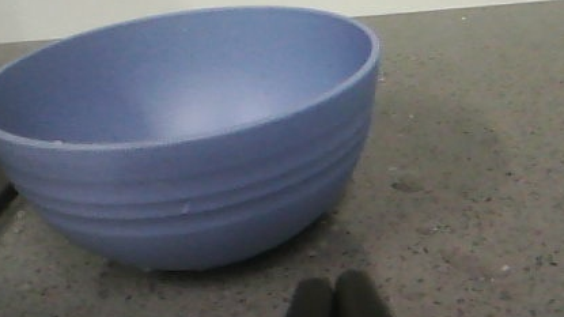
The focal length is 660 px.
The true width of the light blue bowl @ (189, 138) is 4.7 inches.
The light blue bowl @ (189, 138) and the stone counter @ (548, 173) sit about 6.9 inches from each other.
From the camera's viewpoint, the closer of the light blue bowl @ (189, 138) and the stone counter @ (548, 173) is the light blue bowl.
